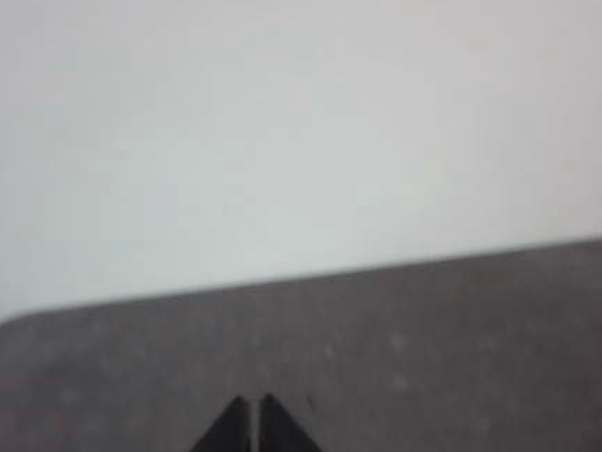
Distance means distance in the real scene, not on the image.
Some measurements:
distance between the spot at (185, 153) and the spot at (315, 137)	5.7 inches
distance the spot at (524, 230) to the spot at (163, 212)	16.8 inches
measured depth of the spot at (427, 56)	27.5 inches
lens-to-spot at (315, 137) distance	27.9 inches
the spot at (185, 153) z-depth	27.3 inches
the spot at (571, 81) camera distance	28.7 inches
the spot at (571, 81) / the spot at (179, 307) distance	19.6 inches
